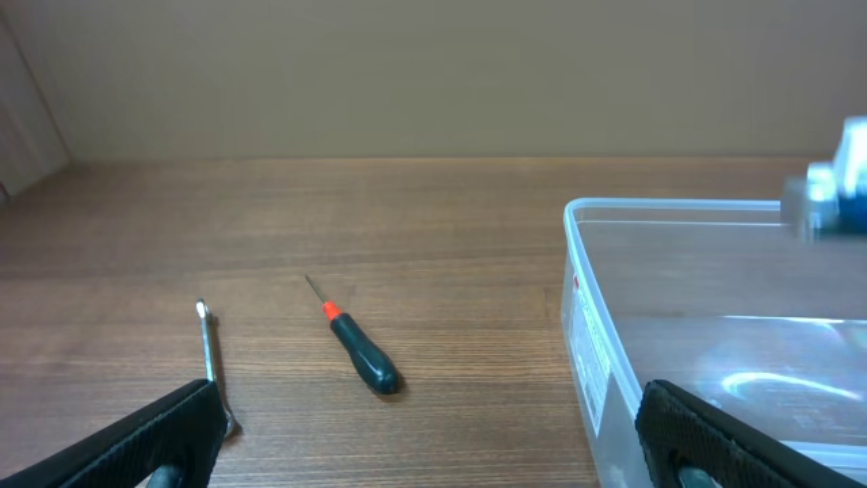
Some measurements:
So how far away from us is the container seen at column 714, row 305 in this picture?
about 33.8 cm
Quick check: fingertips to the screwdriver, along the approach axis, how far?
about 15.6 cm
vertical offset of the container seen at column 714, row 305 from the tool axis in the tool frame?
11.9 cm down
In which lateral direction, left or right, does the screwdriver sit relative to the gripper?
left
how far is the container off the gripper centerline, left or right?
21.7 cm to the right
